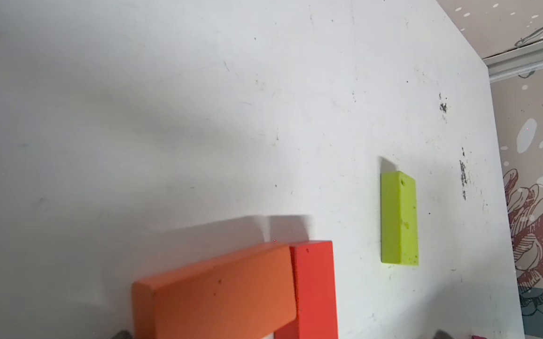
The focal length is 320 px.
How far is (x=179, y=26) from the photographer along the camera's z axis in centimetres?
12.6

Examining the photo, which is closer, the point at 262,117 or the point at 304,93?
the point at 262,117

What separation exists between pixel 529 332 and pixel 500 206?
0.264m

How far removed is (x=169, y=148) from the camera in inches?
4.60

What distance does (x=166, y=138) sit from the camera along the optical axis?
0.117 metres

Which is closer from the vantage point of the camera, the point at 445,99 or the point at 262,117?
the point at 262,117

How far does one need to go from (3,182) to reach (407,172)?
268 millimetres

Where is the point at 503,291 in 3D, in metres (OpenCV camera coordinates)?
(0.363, 0.179, 0.488)

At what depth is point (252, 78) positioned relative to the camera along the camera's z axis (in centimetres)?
15.1

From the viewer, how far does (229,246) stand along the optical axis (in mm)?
130

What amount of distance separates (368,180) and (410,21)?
0.649 ft

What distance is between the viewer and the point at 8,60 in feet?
0.284

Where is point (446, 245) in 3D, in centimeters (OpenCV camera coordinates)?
(18.0, 7.3, 32.2)

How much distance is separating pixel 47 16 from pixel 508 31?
71.3cm

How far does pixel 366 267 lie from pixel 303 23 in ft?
0.487

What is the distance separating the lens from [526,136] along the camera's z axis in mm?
625

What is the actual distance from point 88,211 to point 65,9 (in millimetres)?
58

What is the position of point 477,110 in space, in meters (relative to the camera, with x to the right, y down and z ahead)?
(0.336, -0.090, 0.507)

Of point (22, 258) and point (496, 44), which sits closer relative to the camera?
point (22, 258)

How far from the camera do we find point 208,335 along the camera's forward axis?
4.03 inches

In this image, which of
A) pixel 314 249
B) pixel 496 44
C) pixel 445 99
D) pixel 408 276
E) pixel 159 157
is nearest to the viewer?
pixel 159 157

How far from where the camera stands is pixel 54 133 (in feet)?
0.302

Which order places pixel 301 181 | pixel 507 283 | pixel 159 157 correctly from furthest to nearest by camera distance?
pixel 507 283, pixel 301 181, pixel 159 157
